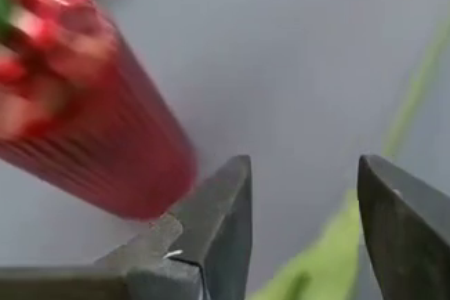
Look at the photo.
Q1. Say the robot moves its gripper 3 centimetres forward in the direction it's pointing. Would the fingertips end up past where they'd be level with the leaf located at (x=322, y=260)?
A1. nope

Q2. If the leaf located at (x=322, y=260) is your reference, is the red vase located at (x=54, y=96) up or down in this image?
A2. up

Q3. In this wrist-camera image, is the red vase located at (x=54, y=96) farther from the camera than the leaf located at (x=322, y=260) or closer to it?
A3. closer

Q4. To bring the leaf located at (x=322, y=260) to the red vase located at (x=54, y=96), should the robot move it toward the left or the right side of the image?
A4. left

